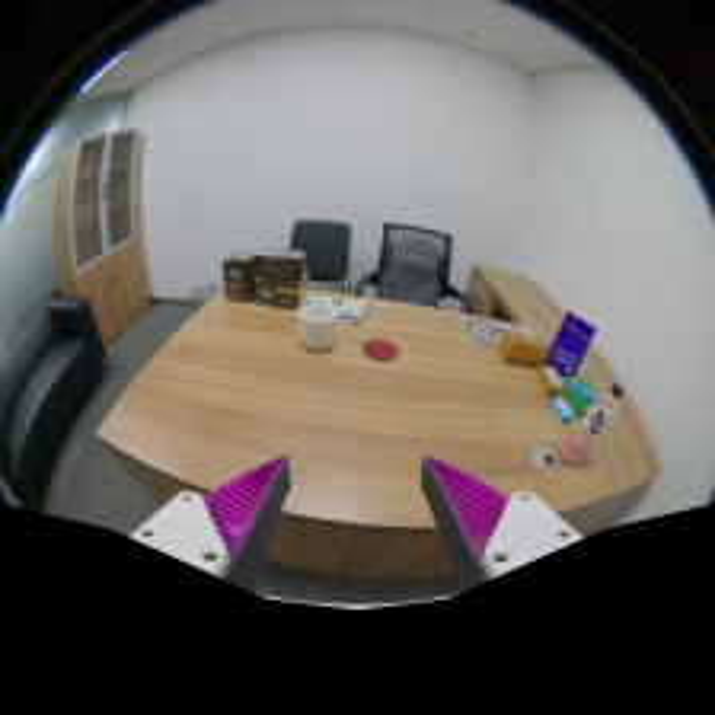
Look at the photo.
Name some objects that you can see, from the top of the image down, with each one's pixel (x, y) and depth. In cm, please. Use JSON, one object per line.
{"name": "black office chair", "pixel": [327, 244], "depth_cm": 165.7}
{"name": "black office chair", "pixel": [413, 260], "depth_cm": 143.7}
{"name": "dark brown box", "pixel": [269, 263], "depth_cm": 74.8}
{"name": "dark brown box", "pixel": [240, 266], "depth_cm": 76.3}
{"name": "dark brown box", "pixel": [288, 295], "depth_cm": 80.1}
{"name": "green packet", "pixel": [346, 311], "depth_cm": 85.6}
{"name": "white cup", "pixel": [317, 323], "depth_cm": 62.1}
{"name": "purple box", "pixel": [572, 339], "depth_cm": 66.5}
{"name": "red round coaster", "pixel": [378, 349], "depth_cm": 71.6}
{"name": "orange box", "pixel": [525, 349], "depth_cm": 70.0}
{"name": "green packet", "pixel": [579, 394], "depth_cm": 60.2}

